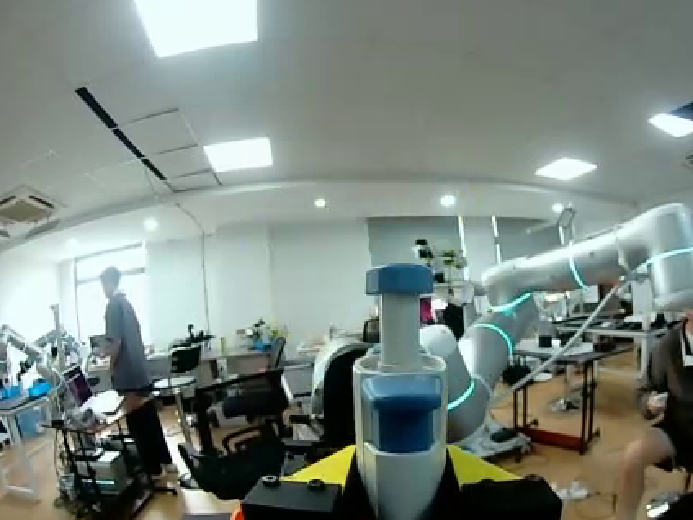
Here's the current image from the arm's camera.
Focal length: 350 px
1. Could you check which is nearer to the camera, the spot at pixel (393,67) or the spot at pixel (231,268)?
The spot at pixel (393,67)
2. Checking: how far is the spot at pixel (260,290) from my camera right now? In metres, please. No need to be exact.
Around 5.1 m
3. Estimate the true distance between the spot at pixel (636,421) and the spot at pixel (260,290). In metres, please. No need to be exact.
Around 4.9 m
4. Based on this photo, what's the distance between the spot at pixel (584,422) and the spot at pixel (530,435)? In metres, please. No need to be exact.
Around 0.5 m
